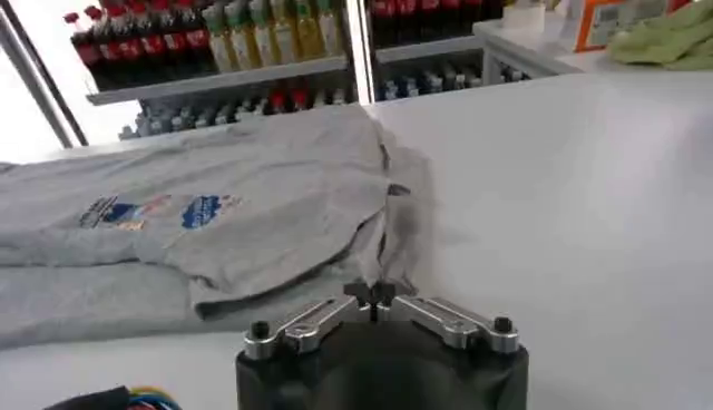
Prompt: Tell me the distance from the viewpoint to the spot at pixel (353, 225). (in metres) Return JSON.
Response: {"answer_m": 0.284}

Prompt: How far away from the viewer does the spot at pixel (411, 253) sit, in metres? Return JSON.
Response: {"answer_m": 0.270}

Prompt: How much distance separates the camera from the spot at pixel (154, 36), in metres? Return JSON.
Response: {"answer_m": 1.169}

